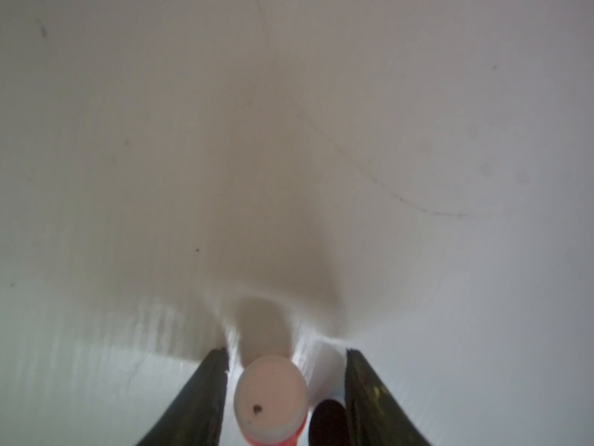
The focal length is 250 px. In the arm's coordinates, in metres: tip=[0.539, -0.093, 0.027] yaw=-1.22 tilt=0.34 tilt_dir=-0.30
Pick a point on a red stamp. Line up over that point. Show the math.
Red stamp: at (270, 401)
Where the gripper would land: (285, 362)
Offset right in the picture ≈ -0.007 m
Offset up in the picture ≈ -0.004 m
Picture right, in the arm's axes = (cos(yaw), sin(yaw)) = (cos(-1.22), sin(-1.22)) = (0.344, -0.939)
Picture up, in the arm's axes = (-sin(yaw), cos(yaw)) = (0.939, 0.344)
Move = offset right * picture right + offset up * picture up = -0.007 * (0.344, -0.939) + (-0.004) * (0.939, 0.344) = (-0.006, 0.005) m
Target = tip + move = (0.539, -0.093) + (-0.006, 0.005) = (0.533, -0.088) m
Length of the move = sqrt((-0.006)^2 + 0.005^2) = 0.008 m
Lined up before the move (within 0.02 m)? 0.008 < 0.02, so yes
